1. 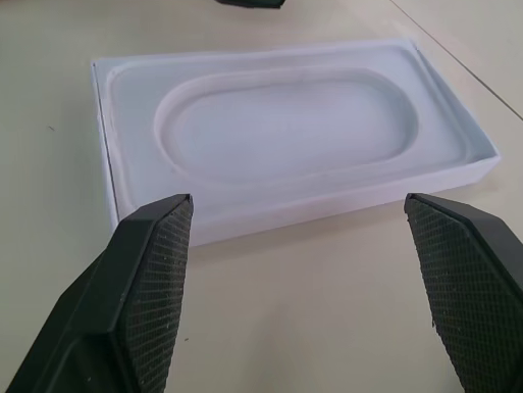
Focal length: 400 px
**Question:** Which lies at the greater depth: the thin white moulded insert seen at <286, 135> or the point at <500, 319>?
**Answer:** The farther one is the thin white moulded insert seen at <286, 135>.

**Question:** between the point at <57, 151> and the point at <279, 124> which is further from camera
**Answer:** The point at <279, 124>, by depth.

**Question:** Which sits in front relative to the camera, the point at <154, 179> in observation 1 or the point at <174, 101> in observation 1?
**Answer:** The point at <154, 179> in observation 1 is closer.

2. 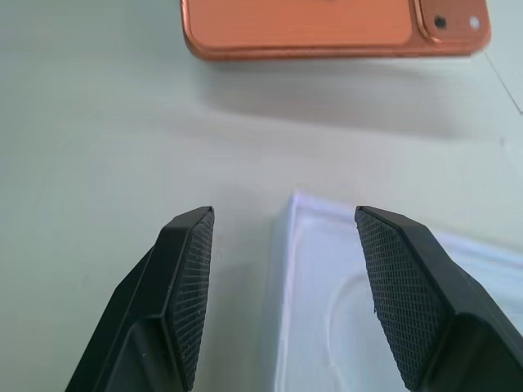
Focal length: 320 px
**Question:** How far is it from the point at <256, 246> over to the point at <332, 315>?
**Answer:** About 4 centimetres.

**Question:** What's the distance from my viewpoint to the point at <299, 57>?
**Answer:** Estimated at 16 centimetres.

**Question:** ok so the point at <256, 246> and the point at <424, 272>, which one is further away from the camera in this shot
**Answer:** It would be the point at <256, 246>.

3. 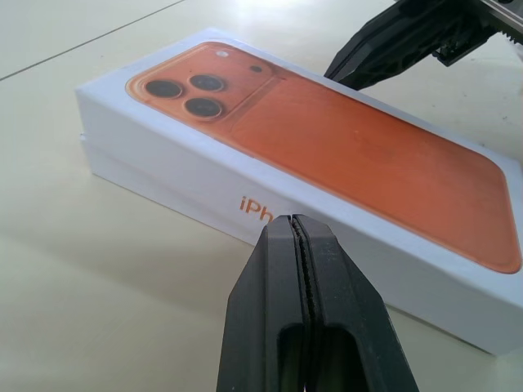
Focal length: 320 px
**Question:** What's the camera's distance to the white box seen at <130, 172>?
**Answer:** Approximately 13 centimetres.

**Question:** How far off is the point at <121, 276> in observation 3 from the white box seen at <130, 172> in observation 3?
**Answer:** It's about 4 centimetres.

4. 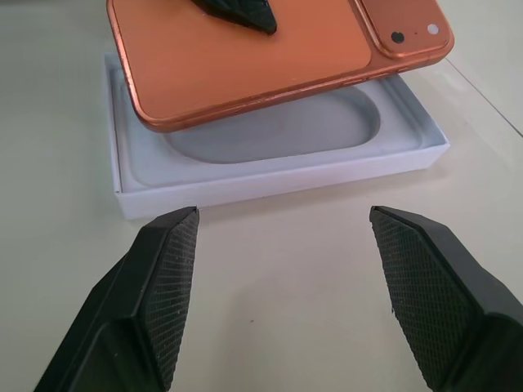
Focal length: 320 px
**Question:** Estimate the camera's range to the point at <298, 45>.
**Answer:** 16 centimetres from the camera.

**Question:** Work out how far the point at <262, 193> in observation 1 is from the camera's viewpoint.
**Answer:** Depth: 17 centimetres.

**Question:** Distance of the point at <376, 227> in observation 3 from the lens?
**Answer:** The point at <376, 227> in observation 3 sits about 10 centimetres away.

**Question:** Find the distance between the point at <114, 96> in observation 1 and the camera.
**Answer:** It's 19 centimetres away.

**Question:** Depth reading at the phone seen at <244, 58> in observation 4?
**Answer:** About 15 centimetres.

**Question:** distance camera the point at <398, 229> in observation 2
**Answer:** Roughly 7 centimetres.

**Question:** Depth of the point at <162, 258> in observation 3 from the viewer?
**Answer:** Somewhere near 12 centimetres.

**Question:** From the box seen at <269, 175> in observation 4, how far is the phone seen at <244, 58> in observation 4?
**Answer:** Close to 6 centimetres.

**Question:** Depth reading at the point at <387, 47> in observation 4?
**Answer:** Maybe 17 centimetres.

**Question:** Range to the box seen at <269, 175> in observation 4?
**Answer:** Around 16 centimetres.

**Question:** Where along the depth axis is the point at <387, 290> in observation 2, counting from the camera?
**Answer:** Depth: 8 centimetres.

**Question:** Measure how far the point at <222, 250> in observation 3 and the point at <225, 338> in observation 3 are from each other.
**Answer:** About 7 centimetres.

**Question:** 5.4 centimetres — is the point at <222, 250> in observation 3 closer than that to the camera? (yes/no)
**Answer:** no

